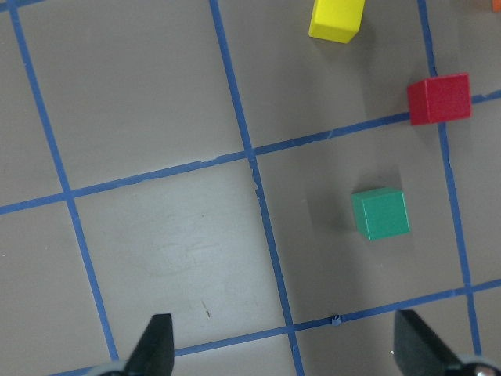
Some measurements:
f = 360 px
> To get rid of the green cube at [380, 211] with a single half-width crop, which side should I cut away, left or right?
right
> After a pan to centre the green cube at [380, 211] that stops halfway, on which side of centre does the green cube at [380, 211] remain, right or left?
right
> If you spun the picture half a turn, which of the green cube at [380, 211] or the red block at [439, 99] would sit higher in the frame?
the green cube
